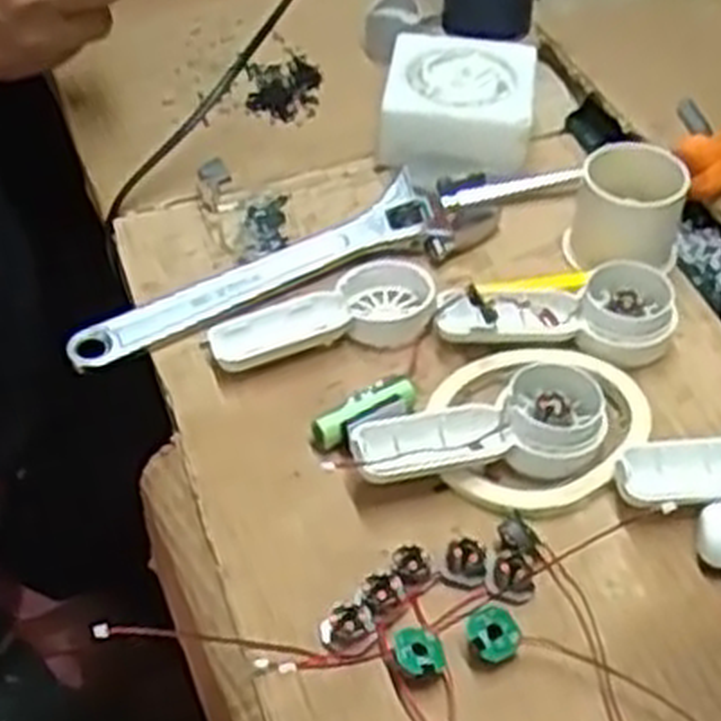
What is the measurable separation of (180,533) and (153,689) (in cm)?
73.6

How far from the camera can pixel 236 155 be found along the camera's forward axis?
2.219 feet

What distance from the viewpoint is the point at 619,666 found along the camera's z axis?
0.453 meters

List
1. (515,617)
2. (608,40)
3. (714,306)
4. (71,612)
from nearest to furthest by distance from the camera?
(515,617) → (714,306) → (608,40) → (71,612)

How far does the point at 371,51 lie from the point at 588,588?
397 mm

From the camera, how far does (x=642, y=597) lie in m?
0.478

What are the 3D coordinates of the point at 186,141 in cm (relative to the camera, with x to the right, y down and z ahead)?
(-9.7, -12.1, 65.6)

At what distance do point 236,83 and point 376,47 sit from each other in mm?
95

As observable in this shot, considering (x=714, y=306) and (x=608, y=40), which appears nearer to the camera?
(x=714, y=306)

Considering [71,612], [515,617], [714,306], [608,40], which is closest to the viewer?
[515,617]

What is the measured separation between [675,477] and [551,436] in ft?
0.179

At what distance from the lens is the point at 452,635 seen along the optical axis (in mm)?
455

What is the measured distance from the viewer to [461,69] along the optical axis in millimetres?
673

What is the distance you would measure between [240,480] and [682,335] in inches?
8.98

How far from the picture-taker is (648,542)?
49.6 cm

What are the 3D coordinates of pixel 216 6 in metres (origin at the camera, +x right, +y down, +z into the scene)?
(-0.096, -0.235, 0.796)

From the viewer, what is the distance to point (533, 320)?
0.571 metres

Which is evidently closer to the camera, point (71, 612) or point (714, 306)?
point (714, 306)

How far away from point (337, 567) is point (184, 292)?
175 mm

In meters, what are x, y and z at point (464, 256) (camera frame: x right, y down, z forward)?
(0.053, -0.053, 0.618)

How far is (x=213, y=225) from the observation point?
628mm

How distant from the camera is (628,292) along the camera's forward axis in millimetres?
567
